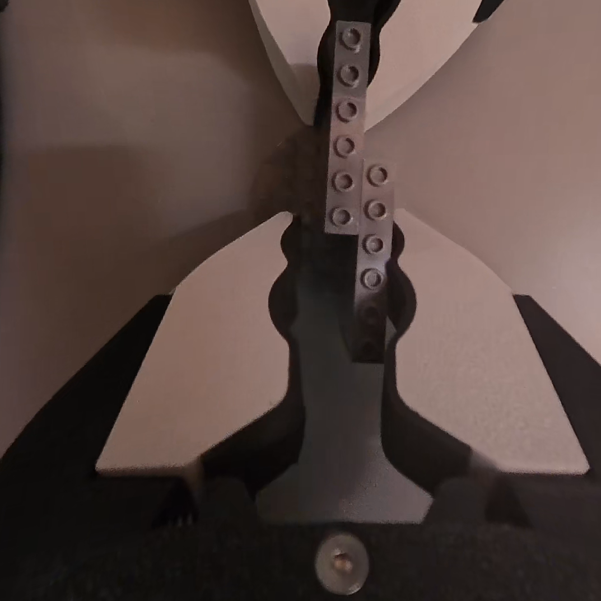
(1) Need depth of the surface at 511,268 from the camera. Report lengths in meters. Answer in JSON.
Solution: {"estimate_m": 0.157}
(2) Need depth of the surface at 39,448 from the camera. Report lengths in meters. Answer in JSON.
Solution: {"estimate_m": 0.072}
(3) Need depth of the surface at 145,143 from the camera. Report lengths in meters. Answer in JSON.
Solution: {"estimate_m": 0.173}
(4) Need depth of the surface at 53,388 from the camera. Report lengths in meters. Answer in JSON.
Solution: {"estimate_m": 0.191}
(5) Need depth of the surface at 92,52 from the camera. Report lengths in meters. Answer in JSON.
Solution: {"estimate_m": 0.172}
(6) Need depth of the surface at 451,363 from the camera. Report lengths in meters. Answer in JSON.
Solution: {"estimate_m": 0.078}
